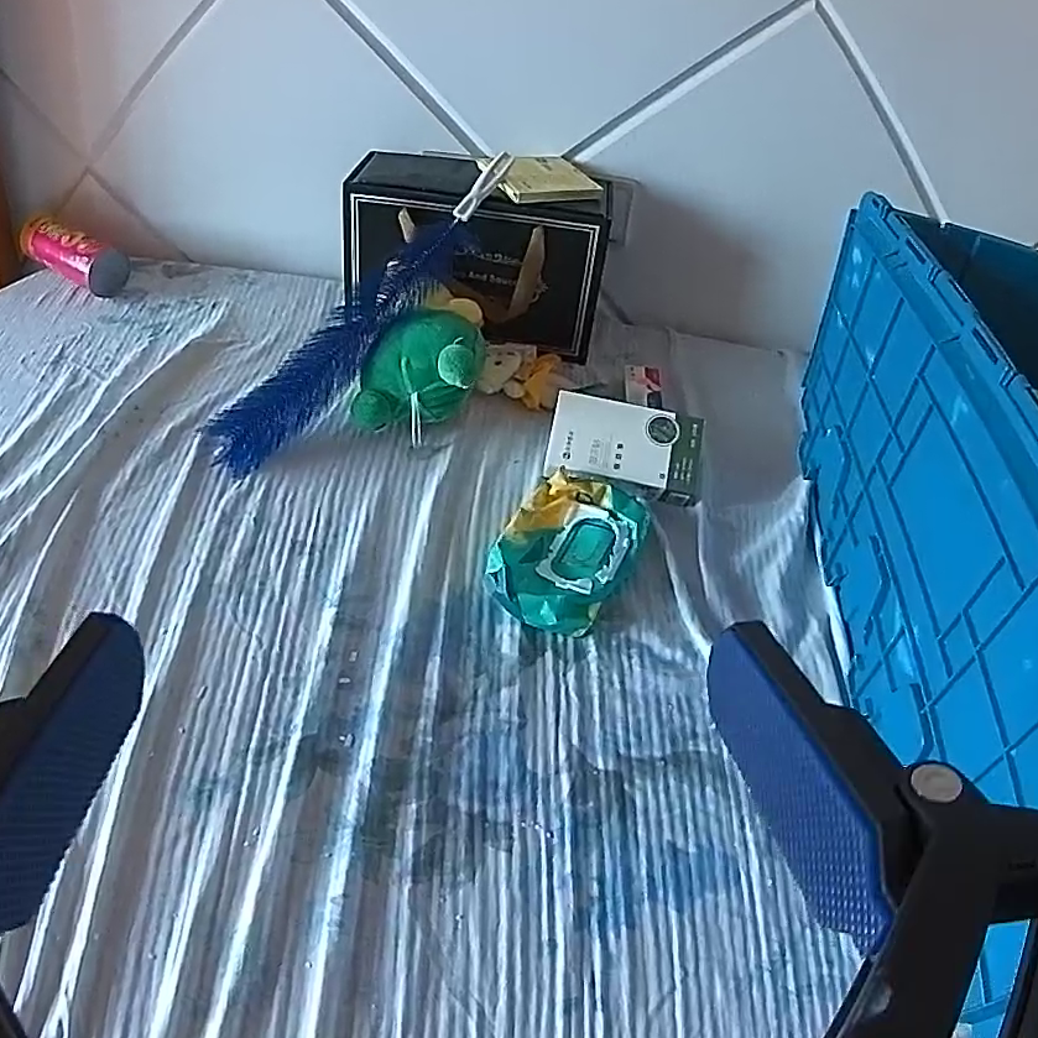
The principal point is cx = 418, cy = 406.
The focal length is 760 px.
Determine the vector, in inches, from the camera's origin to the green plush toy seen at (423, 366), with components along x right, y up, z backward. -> (0.2, 1.7, -27.4)
